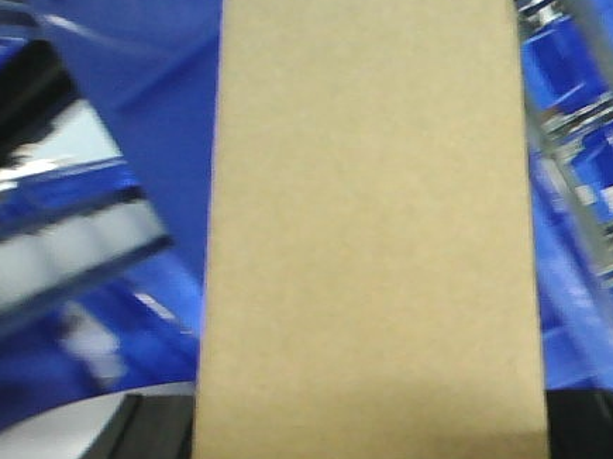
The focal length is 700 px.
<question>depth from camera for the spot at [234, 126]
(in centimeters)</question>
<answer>10.4</answer>
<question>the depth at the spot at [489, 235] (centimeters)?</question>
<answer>9.7</answer>
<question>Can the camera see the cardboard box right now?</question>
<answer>Yes</answer>
